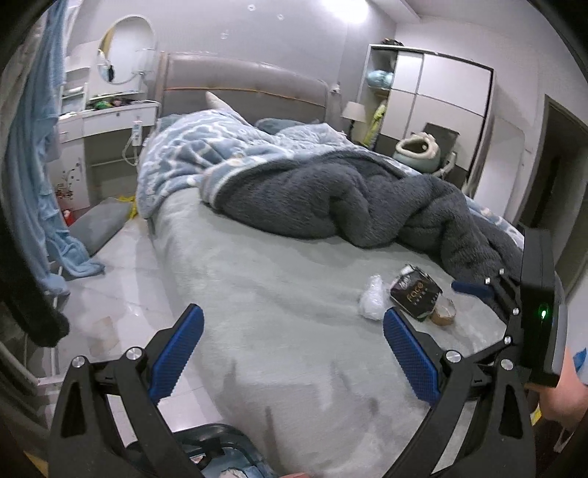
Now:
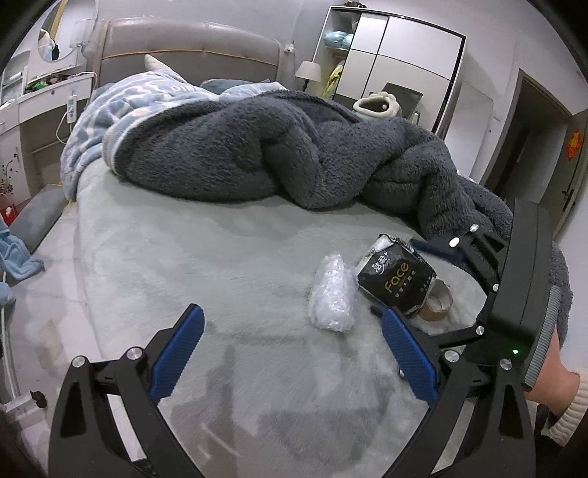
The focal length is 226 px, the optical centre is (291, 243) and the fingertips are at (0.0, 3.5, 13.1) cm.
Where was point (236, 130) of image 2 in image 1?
[315, 190]
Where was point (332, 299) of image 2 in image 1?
[373, 298]
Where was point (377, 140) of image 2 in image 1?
[409, 196]
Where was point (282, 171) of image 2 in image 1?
[342, 219]
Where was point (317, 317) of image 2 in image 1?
[364, 308]
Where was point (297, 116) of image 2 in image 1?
[354, 178]
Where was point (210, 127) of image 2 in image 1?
[295, 185]
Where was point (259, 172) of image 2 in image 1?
[326, 219]
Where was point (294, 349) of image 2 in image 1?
[345, 332]
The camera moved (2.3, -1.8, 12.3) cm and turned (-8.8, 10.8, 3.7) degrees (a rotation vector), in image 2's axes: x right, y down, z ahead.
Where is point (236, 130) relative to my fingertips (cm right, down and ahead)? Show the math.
In image 1: (315, 190)
Lens distortion: too large to triangulate
Estimated depth ≈ 21.6 cm
Right of the camera ≈ -5.9 cm
Down from the camera ≈ -12.1 cm
From the fingertips = (right, down, depth) − fingertips = (-5.9, -12.1, 21.6) − (0.0, 3.5, 13.1) = (-5.9, -15.6, 8.5) cm
Between the fingers? no
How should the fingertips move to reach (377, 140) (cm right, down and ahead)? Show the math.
In image 1: (409, 196)
Lens distortion: too large to triangulate
Estimated depth ≈ 28.2 cm
Right of the camera ≈ 12.2 cm
Down from the camera ≈ -14.7 cm
From the fingertips = (right, down, depth) − fingertips = (12.2, -14.7, 28.2) − (0.0, 3.5, 13.1) = (12.2, -18.2, 15.1) cm
Between the fingers? no
